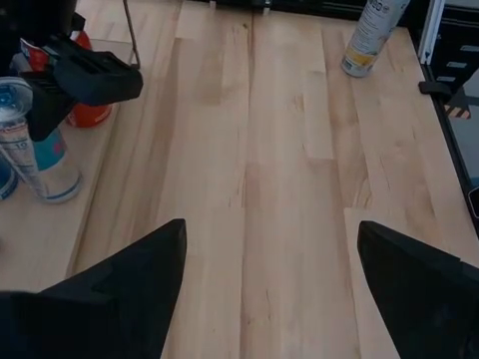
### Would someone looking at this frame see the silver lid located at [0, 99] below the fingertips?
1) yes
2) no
2) no

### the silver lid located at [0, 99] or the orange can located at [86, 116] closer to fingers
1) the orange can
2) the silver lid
2) the silver lid

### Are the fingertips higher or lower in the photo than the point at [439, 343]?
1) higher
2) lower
1) higher

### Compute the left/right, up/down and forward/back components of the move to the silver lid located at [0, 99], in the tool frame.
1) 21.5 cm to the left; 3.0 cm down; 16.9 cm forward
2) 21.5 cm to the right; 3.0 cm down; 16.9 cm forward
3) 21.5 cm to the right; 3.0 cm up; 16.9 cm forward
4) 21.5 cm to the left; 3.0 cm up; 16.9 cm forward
4) 21.5 cm to the left; 3.0 cm up; 16.9 cm forward

